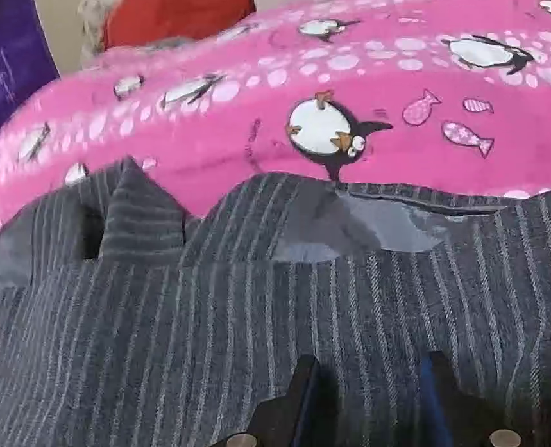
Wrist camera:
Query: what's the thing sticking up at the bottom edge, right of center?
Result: a dark gripper finger
Query: Pixel (293, 282) closer than 30 cm to the lens?
Result: yep
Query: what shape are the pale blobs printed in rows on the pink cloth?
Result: rounded ovals
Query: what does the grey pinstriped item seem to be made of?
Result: woven fabric
Query: Measure the straight-line distance from the pink penguin blanket near (489, 103) to pixel (443, 268). I need it in centimeters. Reply in plain English.
Result: Measured point to point, the pink penguin blanket near (489, 103) and pixel (443, 268) are 10.6 cm apart.
